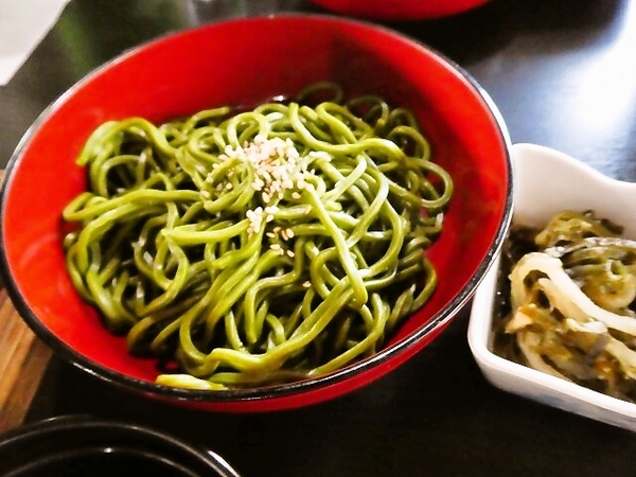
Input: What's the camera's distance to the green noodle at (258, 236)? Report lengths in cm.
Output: about 31.9 centimetres
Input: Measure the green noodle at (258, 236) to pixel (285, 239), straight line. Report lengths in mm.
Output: about 10 millimetres
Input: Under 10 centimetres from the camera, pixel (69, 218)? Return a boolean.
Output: false
